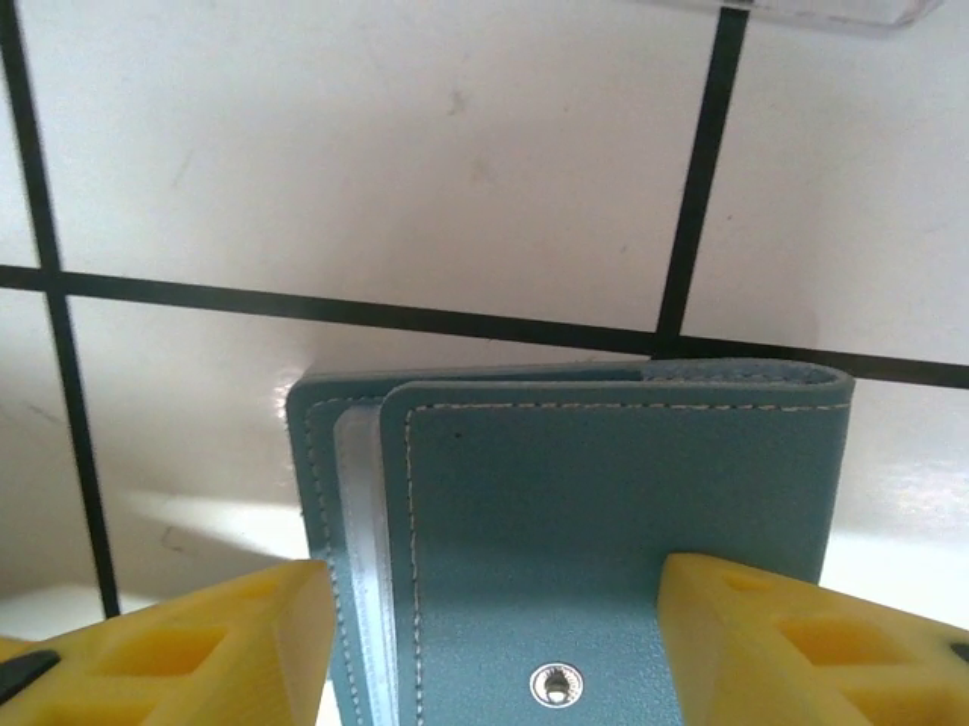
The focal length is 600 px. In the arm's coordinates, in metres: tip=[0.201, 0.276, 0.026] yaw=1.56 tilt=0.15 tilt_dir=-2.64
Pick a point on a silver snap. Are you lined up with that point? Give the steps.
Silver snap: pixel (556, 681)
Where the gripper would land: (497, 589)
Error right in the picture ≈ 0.009 m
Error up in the picture ≈ -0.015 m
Picture right, in the arm's axes = (cos(yaw), sin(yaw)) = (cos(1.56), sin(1.56)) = (0.011, 1.000)
Picture up, in the arm's axes = (-sin(yaw), cos(yaw)) = (-1.000, 0.011)
Move = error right × picture right + error up × picture up = 0.009 × (0.011, 1.000) + (-0.015) × (-1.000, 0.011) = (0.015, 0.009) m
New position = tip + move = (0.201, 0.276) + (0.015, 0.009) = (0.216, 0.285) m
Distance to move = √(0.015² + 0.009²) = 0.017 m
Lined up (within 0.02 m)? 0.017 < 0.02, so yes
